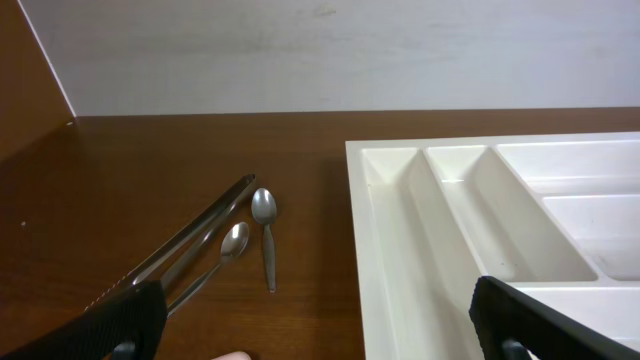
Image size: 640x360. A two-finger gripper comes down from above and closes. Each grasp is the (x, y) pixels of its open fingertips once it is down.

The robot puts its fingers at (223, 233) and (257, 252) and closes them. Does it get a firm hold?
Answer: Yes

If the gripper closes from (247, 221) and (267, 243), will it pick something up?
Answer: No

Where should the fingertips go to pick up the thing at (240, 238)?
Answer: [[220, 236], [256, 250]]

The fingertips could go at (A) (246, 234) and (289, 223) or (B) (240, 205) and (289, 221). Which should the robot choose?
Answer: B

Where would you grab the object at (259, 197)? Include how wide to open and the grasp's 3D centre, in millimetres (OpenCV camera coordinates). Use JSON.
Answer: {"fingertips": [[244, 217], [285, 208]], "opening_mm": 47, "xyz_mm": [-65, 37, 371]}

